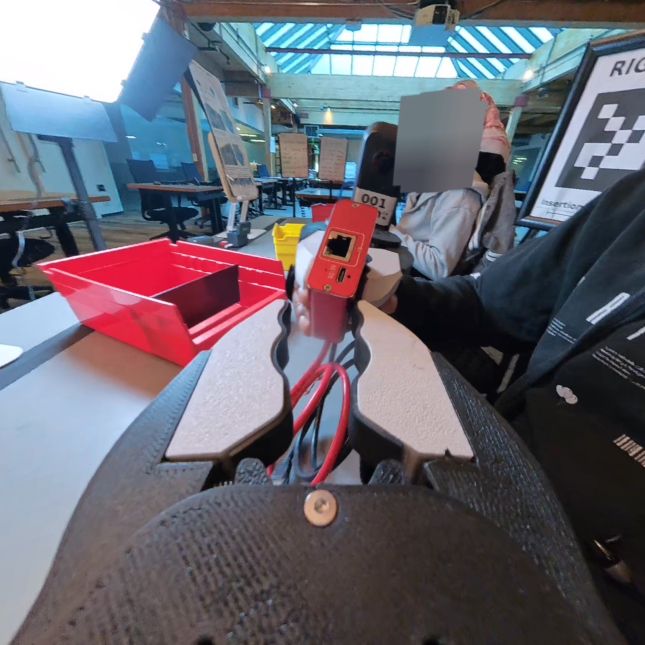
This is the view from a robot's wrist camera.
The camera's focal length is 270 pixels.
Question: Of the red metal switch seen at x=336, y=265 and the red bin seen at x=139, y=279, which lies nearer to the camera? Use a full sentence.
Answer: Out of the red metal switch seen at x=336, y=265 and the red bin seen at x=139, y=279, closest to the camera is the red metal switch.

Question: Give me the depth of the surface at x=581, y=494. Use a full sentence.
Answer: The distance between the lens and the surface at x=581, y=494 is 20.1 cm.

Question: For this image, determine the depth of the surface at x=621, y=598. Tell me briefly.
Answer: The depth of the surface at x=621, y=598 is 16.4 cm.

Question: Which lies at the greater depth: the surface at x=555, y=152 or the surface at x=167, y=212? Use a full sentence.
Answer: Comparing the surface at x=167, y=212 and the surface at x=555, y=152, the more distant object is the surface at x=167, y=212.

